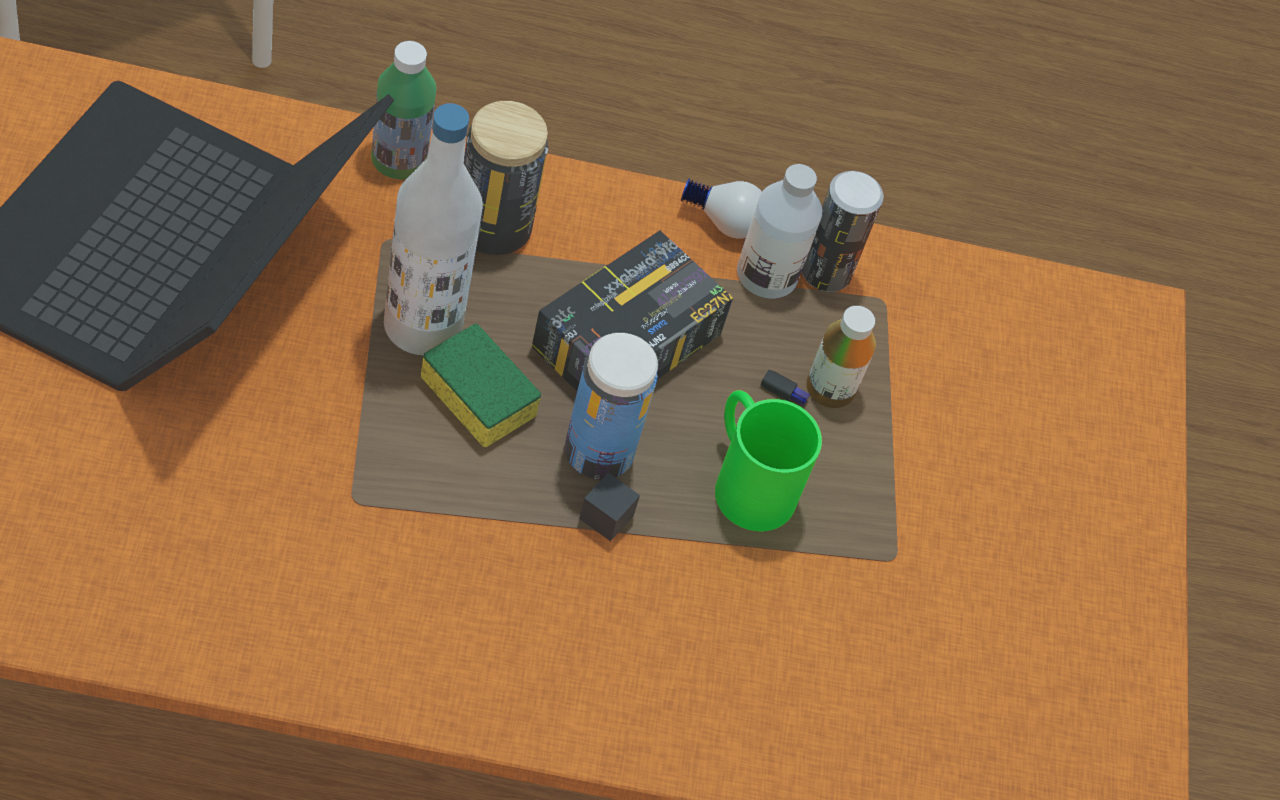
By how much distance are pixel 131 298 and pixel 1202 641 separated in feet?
5.156

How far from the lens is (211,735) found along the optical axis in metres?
2.632

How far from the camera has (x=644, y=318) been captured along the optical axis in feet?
6.788

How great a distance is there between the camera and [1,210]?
2081 mm

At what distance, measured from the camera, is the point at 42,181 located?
210.8 cm

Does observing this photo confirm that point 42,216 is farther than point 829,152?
No

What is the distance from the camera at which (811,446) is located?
1994 millimetres

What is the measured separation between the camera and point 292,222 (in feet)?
6.313

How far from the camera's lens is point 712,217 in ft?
7.215

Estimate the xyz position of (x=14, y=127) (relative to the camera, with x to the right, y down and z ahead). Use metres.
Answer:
(-0.615, -0.268, 2.154)

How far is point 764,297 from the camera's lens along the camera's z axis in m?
2.184

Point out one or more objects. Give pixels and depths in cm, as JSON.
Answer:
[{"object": "jar", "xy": [611, 405], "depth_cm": 192.6}, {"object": "sponge", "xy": [480, 385], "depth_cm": 202.5}]

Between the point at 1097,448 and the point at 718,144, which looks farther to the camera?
the point at 718,144

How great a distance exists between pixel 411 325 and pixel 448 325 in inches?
1.37

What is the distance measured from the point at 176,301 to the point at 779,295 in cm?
58.9

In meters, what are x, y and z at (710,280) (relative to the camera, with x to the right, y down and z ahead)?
(0.068, -0.115, 2.107)

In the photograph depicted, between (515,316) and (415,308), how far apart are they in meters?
0.134

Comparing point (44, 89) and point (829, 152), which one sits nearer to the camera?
point (44, 89)
